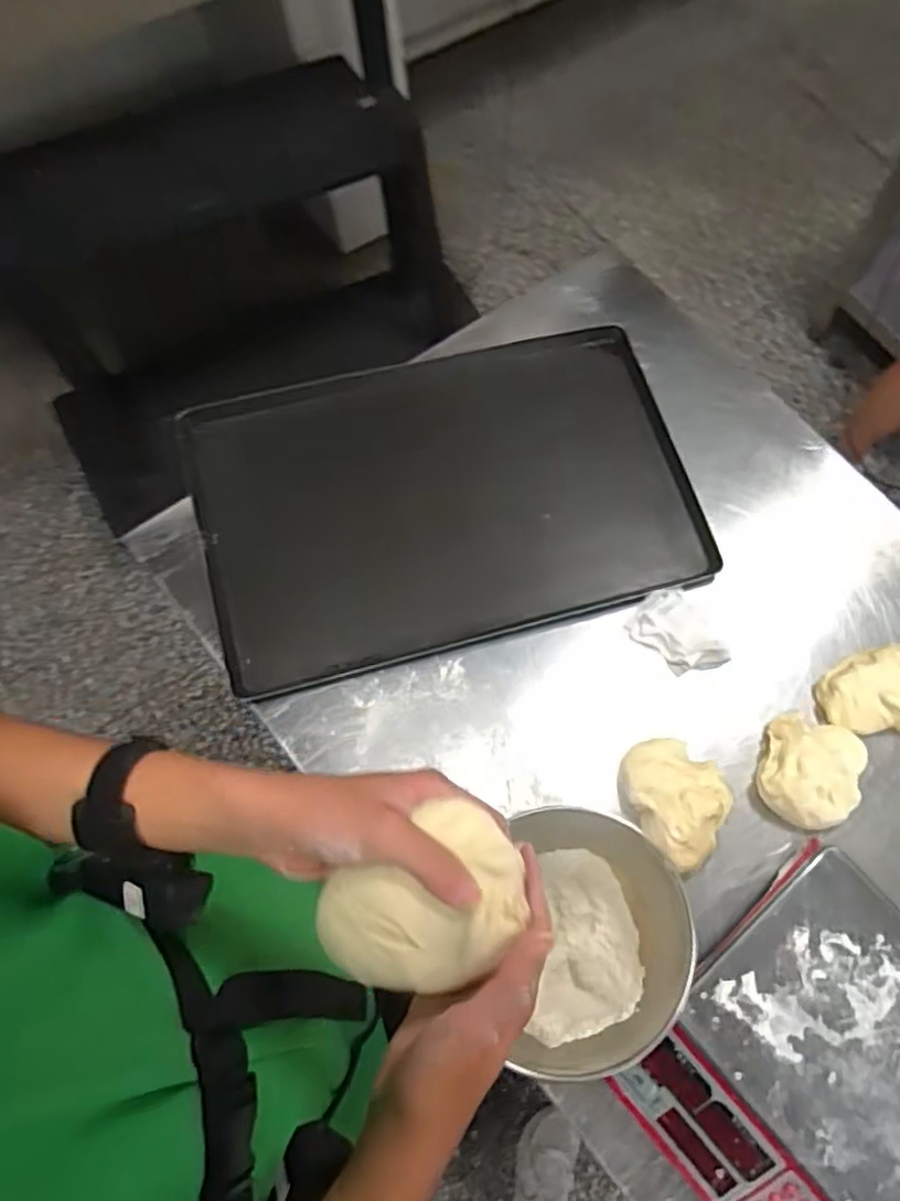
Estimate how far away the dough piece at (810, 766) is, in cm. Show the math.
Endpoints: (808, 715), (808, 833)
Actual span ≈ 13.3 cm
Apparent span = 833 - 715 = 118 px
Focal length ≈ 700 px
Depth = focal length · actual span / apparent span = 700 · 13.3 / 118 = 78.9 cm
